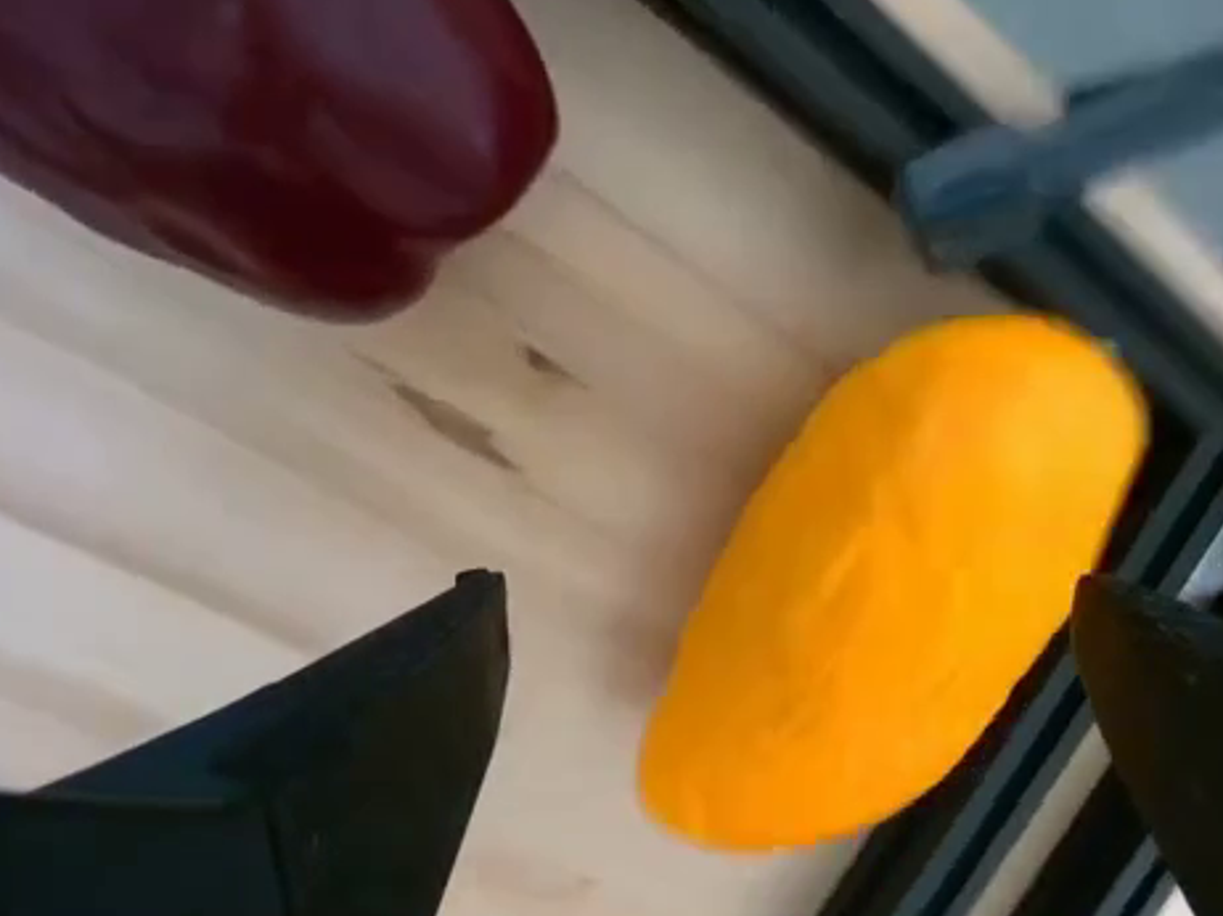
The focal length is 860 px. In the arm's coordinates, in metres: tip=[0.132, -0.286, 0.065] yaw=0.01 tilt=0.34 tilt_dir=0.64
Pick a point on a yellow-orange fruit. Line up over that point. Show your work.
Yellow-orange fruit: pixel (904, 599)
Spot straight below the gripper: (680, 496)
Gap right in the picture ≈ 0.027 m
Gap up in the picture ≈ -0.010 m
Picture right, in the arm's axes = (cos(yaw), sin(yaw)) = (cos(0.01), sin(0.01)) = (1.000, 0.010)
Picture up, in the arm's axes = (-sin(yaw), cos(yaw)) = (-0.010, 1.000)
Move = gap right × picture right + gap up × picture up = 0.027 × (1.000, 0.010) + (-0.010) × (-0.010, 1.000) = (0.027, -0.010) m
Goal = tip + move = (0.132, -0.286) + (0.027, -0.010) = (0.159, -0.296) m
Length of the move = √(0.027² + (-0.010)²) = 0.029 m
Lined up before moving (within 0.02 m)? 0.029 ≥ 0.02, so no
